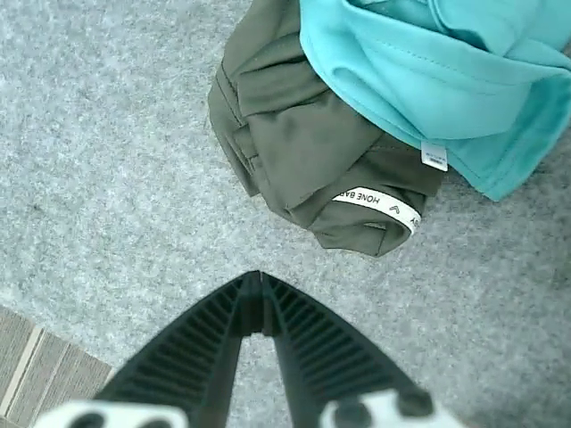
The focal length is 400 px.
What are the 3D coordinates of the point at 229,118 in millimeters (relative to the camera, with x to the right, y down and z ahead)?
(-29, -52, 217)

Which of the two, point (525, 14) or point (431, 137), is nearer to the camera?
point (525, 14)

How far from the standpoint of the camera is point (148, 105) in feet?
0.794

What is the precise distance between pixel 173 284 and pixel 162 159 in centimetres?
8.1

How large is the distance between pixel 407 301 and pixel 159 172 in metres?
0.171

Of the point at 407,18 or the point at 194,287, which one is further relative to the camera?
the point at 194,287

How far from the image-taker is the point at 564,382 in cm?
24.2

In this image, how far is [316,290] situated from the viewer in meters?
0.252

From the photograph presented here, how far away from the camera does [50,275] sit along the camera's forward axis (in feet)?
0.880

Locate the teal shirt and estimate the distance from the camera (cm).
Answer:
(428, 62), 16.5 cm

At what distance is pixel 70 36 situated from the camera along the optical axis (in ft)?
0.787

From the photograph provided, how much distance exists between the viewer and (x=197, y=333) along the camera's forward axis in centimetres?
10.0

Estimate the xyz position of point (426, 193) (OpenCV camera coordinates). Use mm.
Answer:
(78, -12, 220)

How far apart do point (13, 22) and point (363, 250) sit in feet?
0.824

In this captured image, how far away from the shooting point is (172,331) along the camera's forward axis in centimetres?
10.0

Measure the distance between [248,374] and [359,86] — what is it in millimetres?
193

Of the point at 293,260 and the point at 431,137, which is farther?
the point at 293,260

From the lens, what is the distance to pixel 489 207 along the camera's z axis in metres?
0.230

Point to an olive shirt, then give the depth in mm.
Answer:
(294, 144), 199 mm
